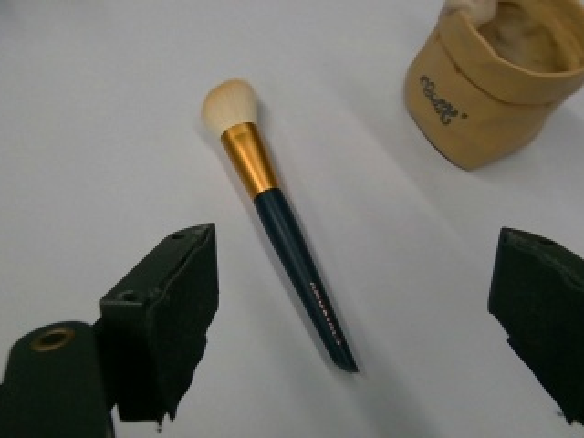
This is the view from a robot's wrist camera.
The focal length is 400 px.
Which object has the greater depth, pixel x=541, y=227 or pixel x=530, y=333? -> pixel x=541, y=227
Pixel x=267, y=380 closer than 30 cm to the lens? -> yes
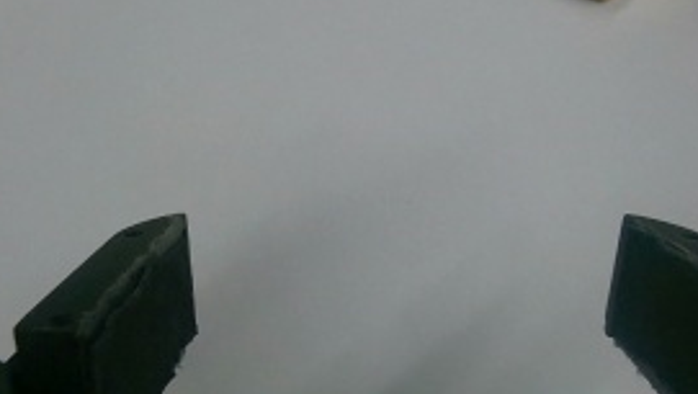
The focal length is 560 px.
Which object has the greater depth, pixel x=436, y=132 or pixel x=189, y=369? -> pixel x=436, y=132
Pixel x=21, y=137 closer than 10 cm to the lens? -> no
